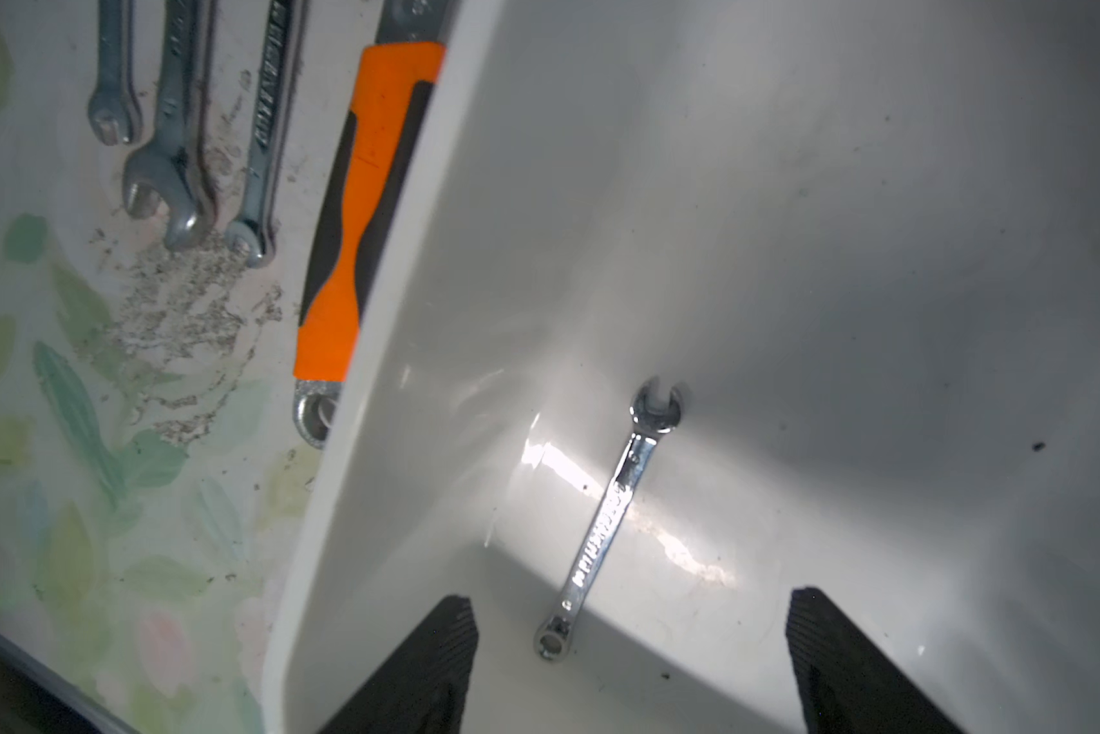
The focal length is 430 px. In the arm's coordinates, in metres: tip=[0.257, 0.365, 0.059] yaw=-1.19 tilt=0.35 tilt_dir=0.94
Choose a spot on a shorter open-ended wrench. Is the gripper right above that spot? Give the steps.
Shorter open-ended wrench: at (654, 421)
Spot straight below the gripper: (643, 507)
Error right in the image ≈ 0.003 m
Error up in the image ≈ 0.027 m
Image right, in the arm's axes = (cos(yaw), sin(yaw)) = (cos(-1.19), sin(-1.19)) = (0.372, -0.928)
Image up, in the arm's axes = (-sin(yaw), cos(yaw)) = (0.928, 0.372)
Move = error right × image right + error up × image up = 0.003 × (0.372, -0.928) + 0.027 × (0.928, 0.372) = (0.026, 0.007) m
Goal = tip + move = (0.257, 0.365) + (0.026, 0.007) = (0.283, 0.372) m
Length of the move = √(0.026² + 0.007²) = 0.027 m
Lined up (within 0.02 m)? 0.027 ≥ 0.02, so no
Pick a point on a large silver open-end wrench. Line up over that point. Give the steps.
Large silver open-end wrench: at (165, 176)
Spot straight below the gripper: (643, 507)
Error right in the image ≈ -0.162 m
Error up in the image ≈ 0.096 m
Image right, in the arm's axes = (cos(yaw), sin(yaw)) = (cos(-1.19), sin(-1.19)) = (0.372, -0.928)
Image up, in the arm's axes = (-sin(yaw), cos(yaw)) = (0.928, 0.372)
Move = error right × image right + error up × image up = -0.162 × (0.372, -0.928) + 0.096 × (0.928, 0.372) = (0.029, 0.186) m
Goal = tip + move = (0.257, 0.365) + (0.029, 0.186) = (0.286, 0.551) m
Length of the move = √(0.029² + 0.186²) = 0.188 m
Lined up before the move (within 0.02 m)? 0.188 ≥ 0.02, so no
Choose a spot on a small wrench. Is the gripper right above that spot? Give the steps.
Small wrench: at (113, 112)
Spot straight below the gripper: (643, 507)
Error right in the image ≈ -0.183 m
Error up in the image ≈ 0.116 m
Image right, in the arm's axes = (cos(yaw), sin(yaw)) = (cos(-1.19), sin(-1.19)) = (0.372, -0.928)
Image up, in the arm's axes = (-sin(yaw), cos(yaw)) = (0.928, 0.372)
Move = error right × image right + error up × image up = -0.183 × (0.372, -0.928) + 0.116 × (0.928, 0.372) = (0.040, 0.213) m
Goal = tip + move = (0.257, 0.365) + (0.040, 0.213) = (0.297, 0.578) m
Length of the move = √(0.040² + 0.213²) = 0.217 m
Lined up (within 0.02 m)? 0.217 ≥ 0.02, so no
